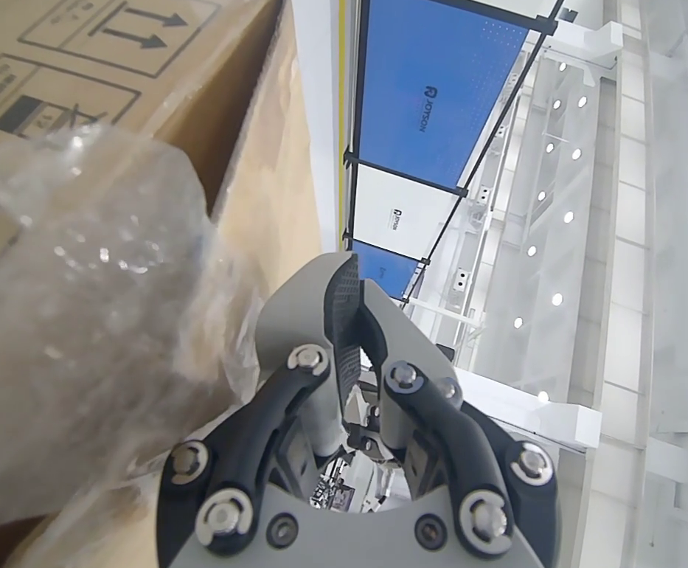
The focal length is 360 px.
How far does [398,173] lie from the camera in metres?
3.08

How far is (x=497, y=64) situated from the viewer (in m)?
1.96

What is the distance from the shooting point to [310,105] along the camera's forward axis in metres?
2.08

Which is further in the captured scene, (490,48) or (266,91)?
(490,48)

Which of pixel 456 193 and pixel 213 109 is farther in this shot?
pixel 456 193

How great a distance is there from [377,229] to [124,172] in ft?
12.93

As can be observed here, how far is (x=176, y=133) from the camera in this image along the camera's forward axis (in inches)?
3.35

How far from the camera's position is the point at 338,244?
13.827ft

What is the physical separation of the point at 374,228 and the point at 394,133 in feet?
4.43

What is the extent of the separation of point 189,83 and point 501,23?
7.580ft

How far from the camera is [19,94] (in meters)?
0.08

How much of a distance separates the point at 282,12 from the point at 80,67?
0.187 ft

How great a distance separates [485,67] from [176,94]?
244.0cm

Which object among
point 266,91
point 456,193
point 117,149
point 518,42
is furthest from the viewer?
point 456,193

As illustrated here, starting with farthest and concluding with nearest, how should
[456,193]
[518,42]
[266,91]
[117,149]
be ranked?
[456,193] → [518,42] → [266,91] → [117,149]

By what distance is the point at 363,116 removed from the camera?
2691 mm

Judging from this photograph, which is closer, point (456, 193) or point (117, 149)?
point (117, 149)

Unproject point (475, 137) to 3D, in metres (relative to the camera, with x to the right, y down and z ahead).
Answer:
(0.929, -1.039, 2.446)

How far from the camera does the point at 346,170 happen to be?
3.30 meters

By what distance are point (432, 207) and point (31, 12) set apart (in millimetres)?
3353

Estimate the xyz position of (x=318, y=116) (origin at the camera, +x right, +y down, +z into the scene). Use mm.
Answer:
(-162, -1084, 2270)

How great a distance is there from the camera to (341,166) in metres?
3.14

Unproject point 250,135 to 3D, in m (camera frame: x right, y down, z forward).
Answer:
(-0.028, -0.044, 0.104)
